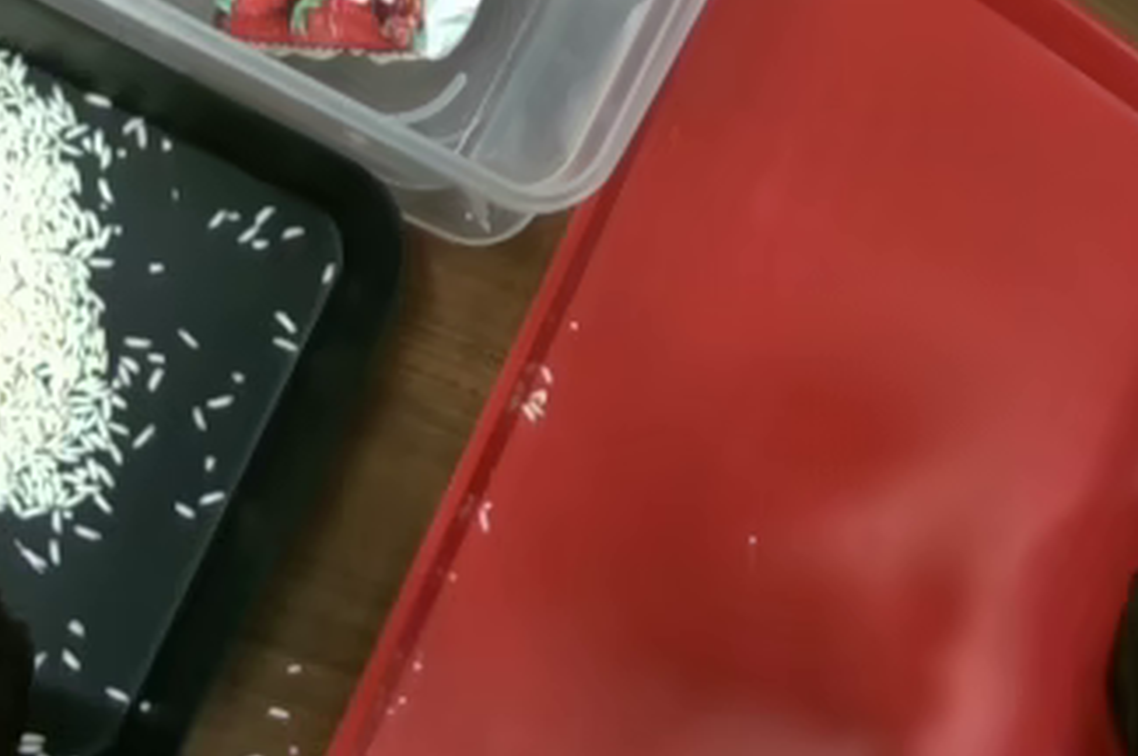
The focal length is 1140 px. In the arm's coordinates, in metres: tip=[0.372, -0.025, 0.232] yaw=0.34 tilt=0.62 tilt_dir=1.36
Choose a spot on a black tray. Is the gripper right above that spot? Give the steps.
Black tray: pixel (236, 316)
Going straight down, the gripper lands at: (266, 393)
Offset right in the picture ≈ -0.009 m
Offset up in the picture ≈ 0.022 m
Picture right, in the arm's axes = (cos(yaw), sin(yaw)) = (cos(0.34), sin(0.34)) = (0.943, 0.333)
Picture up, in the arm's axes = (-sin(yaw), cos(yaw)) = (-0.333, 0.943)
Move = offset right · picture right + offset up · picture up = -0.009 · (0.943, 0.333) + 0.022 · (-0.333, 0.943) = (-0.016, 0.018) m
Goal = tip + move = (0.372, -0.025) + (-0.016, 0.018) = (0.356, -0.007) m
Distance to move = √((-0.016)² + 0.018²) = 0.024 m
Lined up (within 0.02 m)? 0.024 ≥ 0.02, so no
